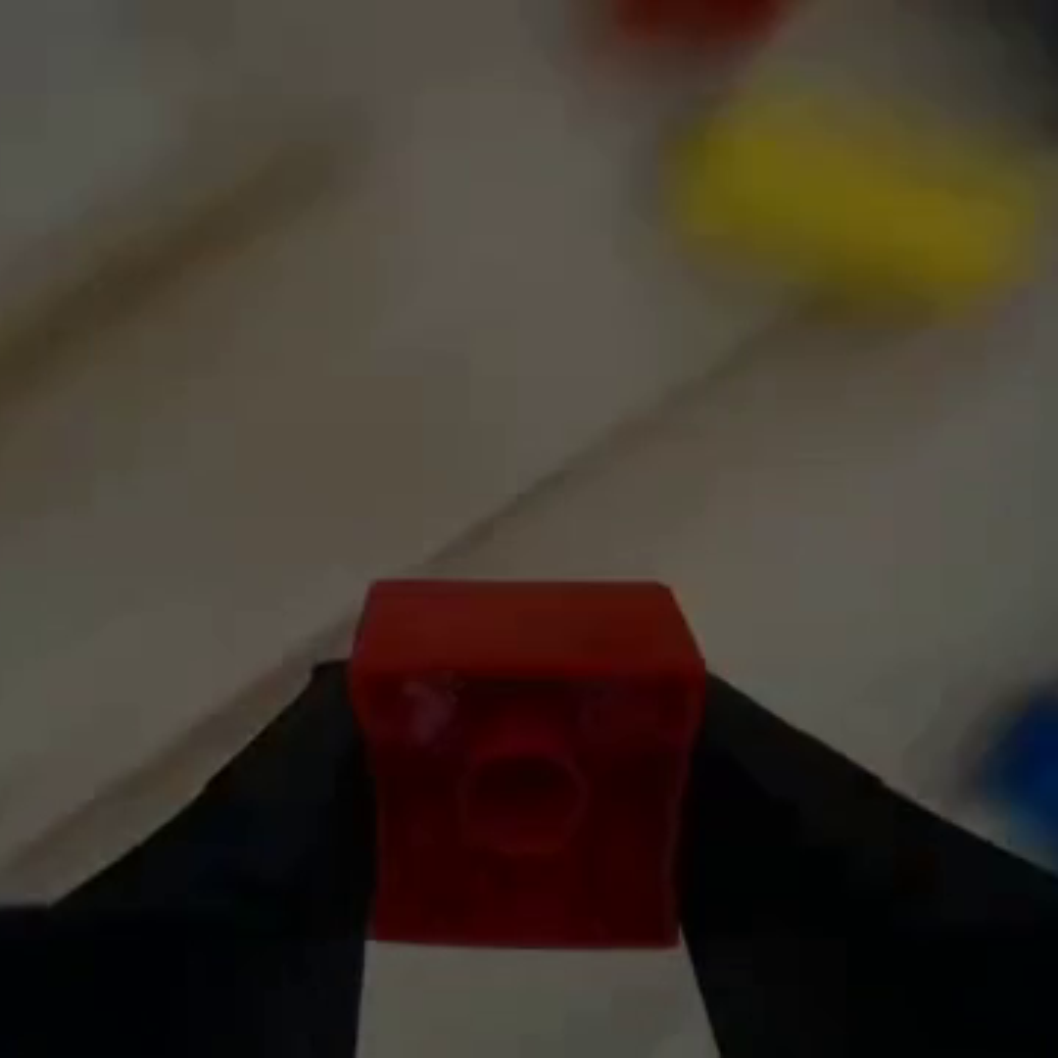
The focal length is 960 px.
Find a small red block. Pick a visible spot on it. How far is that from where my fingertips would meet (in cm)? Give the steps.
Where the fingertips would meet: pixel (518, 703), depth ≈ 11.0 cm
Small red block: pixel (530, 733), depth ≈ 8.5 cm
Ahead = object depth - fingertip depth = 8.5 - 11.0 = -2.5 cm
Right of the fingertips ≈ -0.1 cm
Down from the fingertips ≈ -0.2 cm
Straight-line distance = √(ahead² + right² + down²) = √((-2.5)² + (-0.1)² + (-0.2)²) = 2.5 cm
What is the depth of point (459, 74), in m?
0.185
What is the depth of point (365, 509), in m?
0.197
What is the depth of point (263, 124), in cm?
17.8
